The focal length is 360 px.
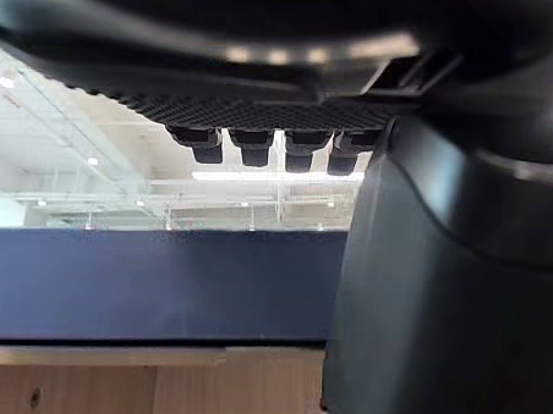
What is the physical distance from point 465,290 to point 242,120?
5.4 cm

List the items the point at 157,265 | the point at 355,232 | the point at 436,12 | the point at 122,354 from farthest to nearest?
1. the point at 157,265
2. the point at 122,354
3. the point at 355,232
4. the point at 436,12

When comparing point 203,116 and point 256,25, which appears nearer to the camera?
point 256,25

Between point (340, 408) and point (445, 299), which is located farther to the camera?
point (340, 408)

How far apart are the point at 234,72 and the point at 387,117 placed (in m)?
0.027

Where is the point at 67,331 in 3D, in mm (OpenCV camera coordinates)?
(-61, 37, 108)

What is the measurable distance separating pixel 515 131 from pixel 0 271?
0.492ft

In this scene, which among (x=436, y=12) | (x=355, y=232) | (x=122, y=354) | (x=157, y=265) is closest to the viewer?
(x=436, y=12)

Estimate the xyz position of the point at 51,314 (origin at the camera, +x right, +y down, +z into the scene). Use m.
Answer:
(-0.069, 0.033, 0.112)

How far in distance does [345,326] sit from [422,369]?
0.019 metres

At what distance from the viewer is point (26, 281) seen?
0.397ft

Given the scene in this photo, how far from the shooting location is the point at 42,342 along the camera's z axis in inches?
4.21

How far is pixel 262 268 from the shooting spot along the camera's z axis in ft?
0.415

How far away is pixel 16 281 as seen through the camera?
12.1 centimetres

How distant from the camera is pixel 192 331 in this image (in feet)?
0.349

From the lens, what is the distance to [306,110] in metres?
0.067

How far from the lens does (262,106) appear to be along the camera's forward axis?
0.226ft

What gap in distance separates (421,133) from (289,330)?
7.4 centimetres

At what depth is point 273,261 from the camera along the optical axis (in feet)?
0.424

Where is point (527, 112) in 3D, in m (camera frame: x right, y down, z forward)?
(0.035, -0.013, 0.051)

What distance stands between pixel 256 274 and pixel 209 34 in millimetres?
88

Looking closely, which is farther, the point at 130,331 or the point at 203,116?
the point at 130,331

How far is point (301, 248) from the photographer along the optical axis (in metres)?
0.134
